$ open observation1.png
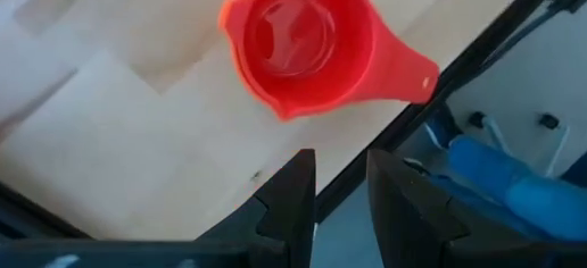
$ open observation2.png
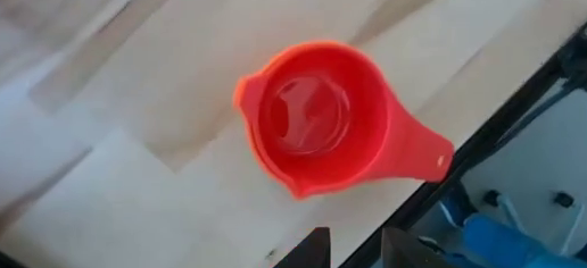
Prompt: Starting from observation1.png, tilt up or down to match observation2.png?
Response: up

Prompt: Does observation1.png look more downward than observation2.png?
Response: yes

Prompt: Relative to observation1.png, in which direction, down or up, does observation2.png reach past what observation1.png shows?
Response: up

